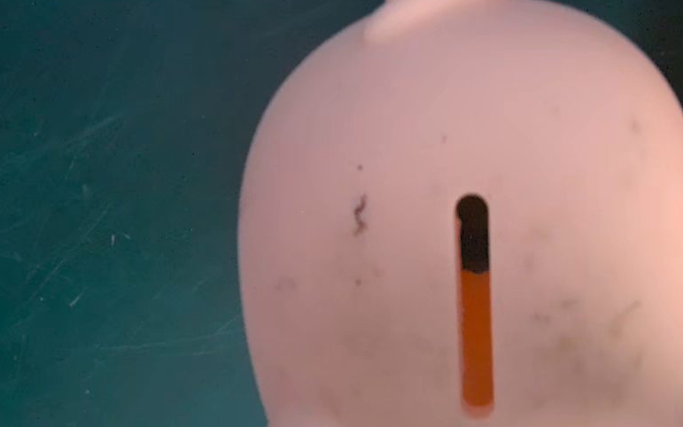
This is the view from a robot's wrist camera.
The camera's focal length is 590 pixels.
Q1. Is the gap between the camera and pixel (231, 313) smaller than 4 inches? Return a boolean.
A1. false

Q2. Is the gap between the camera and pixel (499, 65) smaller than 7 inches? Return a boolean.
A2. true

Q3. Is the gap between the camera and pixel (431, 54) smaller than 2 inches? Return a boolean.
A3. false

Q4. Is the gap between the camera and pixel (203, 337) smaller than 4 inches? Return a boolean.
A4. false

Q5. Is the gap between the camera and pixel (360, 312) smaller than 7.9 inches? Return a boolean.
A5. true

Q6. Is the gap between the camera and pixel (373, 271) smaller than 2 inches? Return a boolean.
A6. false

